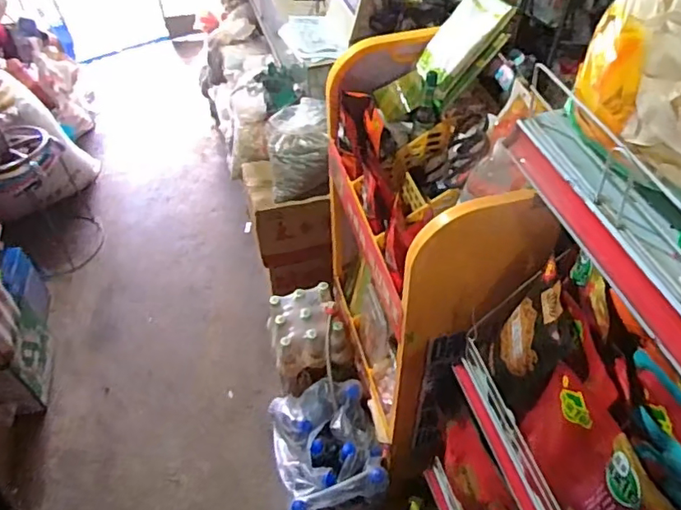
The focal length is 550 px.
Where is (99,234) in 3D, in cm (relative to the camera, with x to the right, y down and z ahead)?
(-103.6, -9.0, 235.9)

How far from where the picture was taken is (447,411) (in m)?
0.97

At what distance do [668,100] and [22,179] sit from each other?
2.21 m

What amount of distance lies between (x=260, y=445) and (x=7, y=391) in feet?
2.53

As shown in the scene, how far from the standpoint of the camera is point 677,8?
0.34m

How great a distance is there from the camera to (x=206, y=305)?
2.12 meters

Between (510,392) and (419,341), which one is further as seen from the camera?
(419,341)

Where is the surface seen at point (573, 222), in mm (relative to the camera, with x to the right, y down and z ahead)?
(194, -27, 455)

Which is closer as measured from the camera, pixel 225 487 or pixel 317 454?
pixel 317 454

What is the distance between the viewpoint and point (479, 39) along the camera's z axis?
0.95m

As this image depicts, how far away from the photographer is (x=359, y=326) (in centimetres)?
135.7

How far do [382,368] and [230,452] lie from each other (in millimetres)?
713

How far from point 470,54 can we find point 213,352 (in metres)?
1.29

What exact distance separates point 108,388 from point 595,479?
158.6 cm

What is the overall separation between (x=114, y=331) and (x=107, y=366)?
23.5 cm

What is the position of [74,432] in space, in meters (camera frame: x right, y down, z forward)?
(-0.811, 0.540, 1.669)

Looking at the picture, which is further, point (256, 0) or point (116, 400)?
point (256, 0)

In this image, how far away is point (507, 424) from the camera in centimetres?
71.4

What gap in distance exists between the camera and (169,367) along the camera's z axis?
5.913ft

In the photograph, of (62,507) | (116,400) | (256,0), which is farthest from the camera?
(256,0)

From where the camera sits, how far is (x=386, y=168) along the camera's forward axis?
104.1 cm

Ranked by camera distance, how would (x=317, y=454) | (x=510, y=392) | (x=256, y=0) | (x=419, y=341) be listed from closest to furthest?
(x=510, y=392) < (x=419, y=341) < (x=317, y=454) < (x=256, y=0)

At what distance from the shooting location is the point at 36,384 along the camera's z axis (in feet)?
5.83
